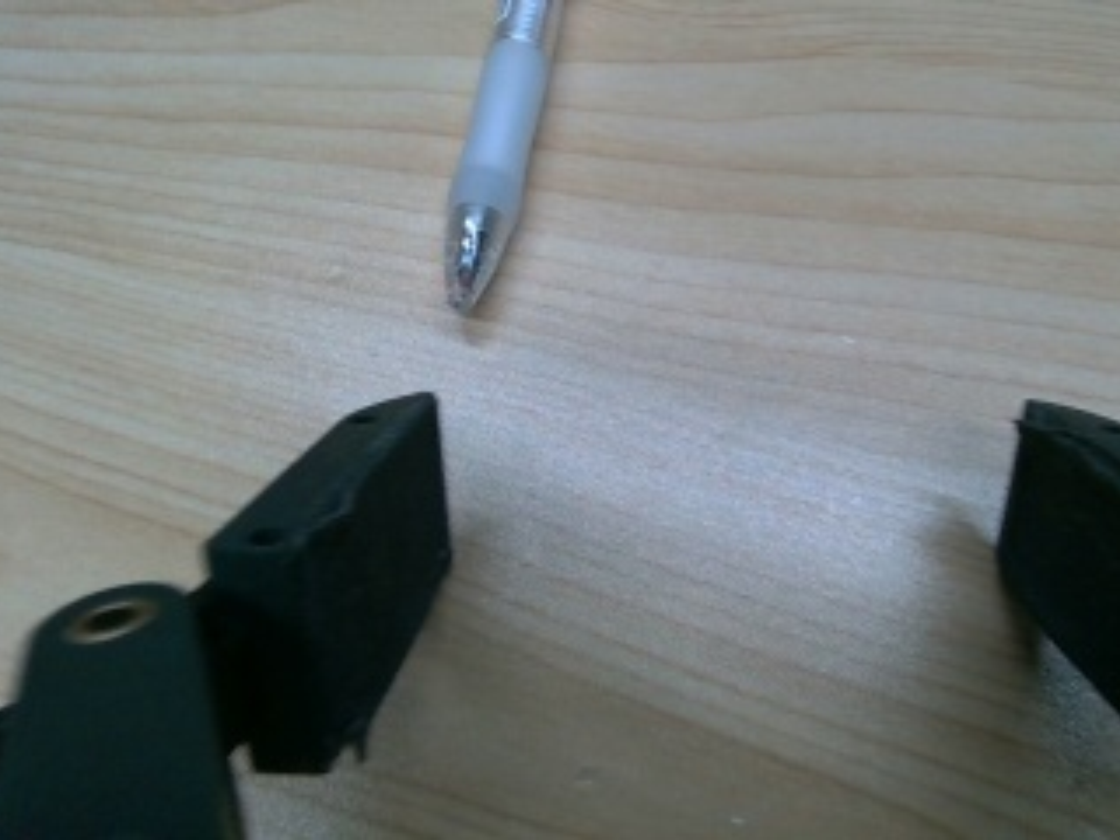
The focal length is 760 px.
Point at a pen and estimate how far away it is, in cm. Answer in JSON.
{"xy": [505, 124], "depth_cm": 12.7}
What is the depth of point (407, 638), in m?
0.079
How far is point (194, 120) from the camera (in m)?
0.140
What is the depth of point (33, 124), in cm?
13.9
